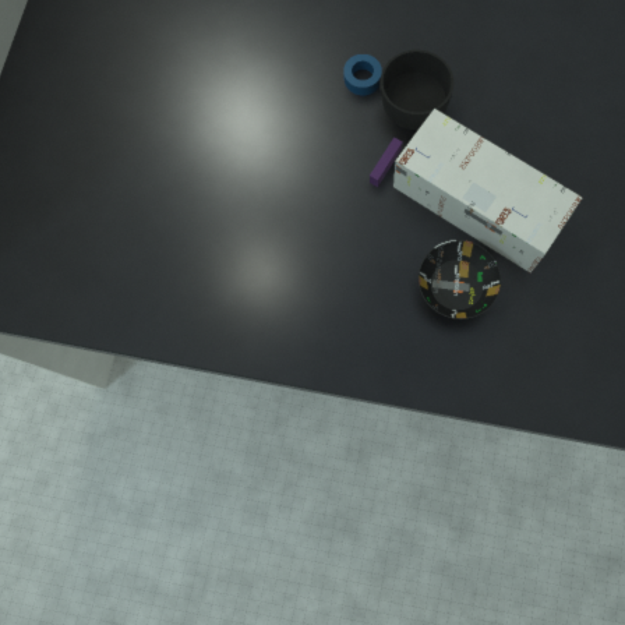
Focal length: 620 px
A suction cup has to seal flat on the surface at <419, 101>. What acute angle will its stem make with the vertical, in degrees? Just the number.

0

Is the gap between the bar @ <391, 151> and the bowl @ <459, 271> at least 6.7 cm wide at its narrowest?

Yes.

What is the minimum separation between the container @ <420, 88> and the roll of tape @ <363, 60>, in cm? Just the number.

0.7

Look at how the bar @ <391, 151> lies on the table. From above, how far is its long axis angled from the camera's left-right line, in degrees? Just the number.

58

